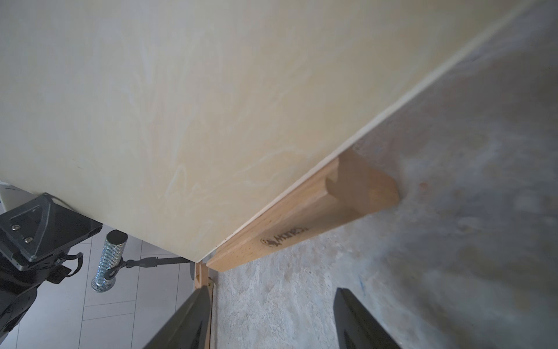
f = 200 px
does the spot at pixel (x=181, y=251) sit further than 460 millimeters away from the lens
No
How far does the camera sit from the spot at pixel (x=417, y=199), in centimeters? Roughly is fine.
About 9 centimeters
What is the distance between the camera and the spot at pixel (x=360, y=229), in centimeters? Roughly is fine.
About 12 centimeters
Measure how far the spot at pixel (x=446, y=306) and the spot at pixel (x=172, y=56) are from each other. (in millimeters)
About 135 millimeters
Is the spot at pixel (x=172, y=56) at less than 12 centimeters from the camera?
Yes
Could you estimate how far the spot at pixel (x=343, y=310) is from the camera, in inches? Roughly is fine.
About 3 inches
